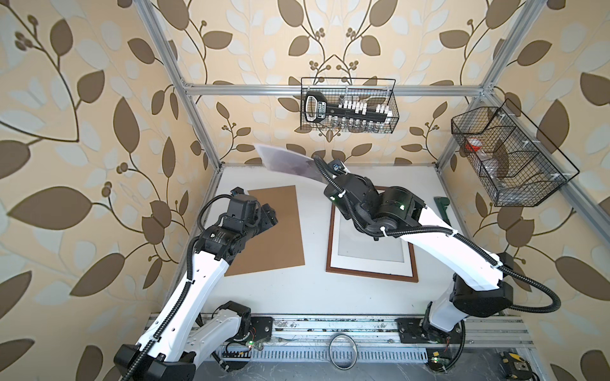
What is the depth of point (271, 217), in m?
0.688
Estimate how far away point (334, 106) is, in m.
0.853
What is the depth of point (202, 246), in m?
0.481
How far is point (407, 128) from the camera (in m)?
1.091
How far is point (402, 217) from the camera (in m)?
0.392
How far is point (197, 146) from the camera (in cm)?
111.5
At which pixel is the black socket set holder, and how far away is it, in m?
(317, 107), 0.862 m
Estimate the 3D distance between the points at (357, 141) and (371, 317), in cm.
75.7
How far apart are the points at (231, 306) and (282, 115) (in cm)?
76.2
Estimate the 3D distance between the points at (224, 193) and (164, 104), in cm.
44.3
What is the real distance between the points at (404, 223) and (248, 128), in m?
0.906
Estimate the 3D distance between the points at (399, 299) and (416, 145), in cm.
72.9
